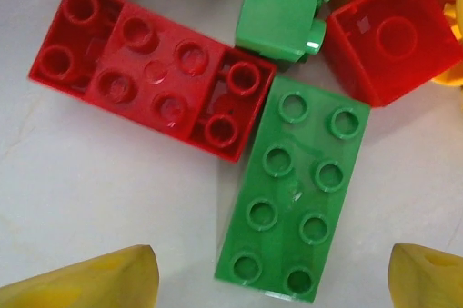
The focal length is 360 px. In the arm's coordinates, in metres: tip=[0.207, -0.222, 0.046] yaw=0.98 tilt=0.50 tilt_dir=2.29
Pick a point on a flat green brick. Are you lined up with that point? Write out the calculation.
Flat green brick: pixel (293, 190)
Spot straight below the gripper: (268, 251)
Offset right in the image: about 0.008 m
Offset up in the image: about 0.017 m
Image right, in the arm's axes = (cos(yaw), sin(yaw)) = (cos(0.98), sin(0.98)) = (0.557, 0.830)
Image up, in the arm's axes = (-sin(yaw), cos(yaw)) = (-0.830, 0.557)
Move = offset right * image right + offset up * image up = 0.008 * (0.557, 0.830) + 0.017 * (-0.830, 0.557) = (-0.010, 0.016) m
Goal = tip + move = (0.207, -0.222) + (-0.010, 0.016) = (0.197, -0.206) m
Distance to move = sqrt((-0.010)^2 + 0.016^2) = 0.019 m
Lined up (within 0.02 m)? 0.019 < 0.02, so yes
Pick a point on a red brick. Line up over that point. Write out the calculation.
Red brick: pixel (153, 75)
Spot straight below the gripper: (268, 251)
Offset right in the image: about -0.032 m
Offset up in the image: about 0.051 m
Image right, in the arm's axes = (cos(yaw), sin(yaw)) = (cos(0.98), sin(0.98)) = (0.557, 0.830)
Image up, in the arm's axes = (-sin(yaw), cos(yaw)) = (-0.830, 0.557)
Move = offset right * image right + offset up * image up = -0.032 * (0.557, 0.830) + 0.051 * (-0.830, 0.557) = (-0.060, 0.002) m
Goal = tip + move = (0.207, -0.222) + (-0.060, 0.002) = (0.147, -0.220) m
Distance to move = sqrt((-0.060)^2 + 0.002^2) = 0.060 m
Lined up before the move (within 0.02 m)? 0.060 >= 0.02, so no
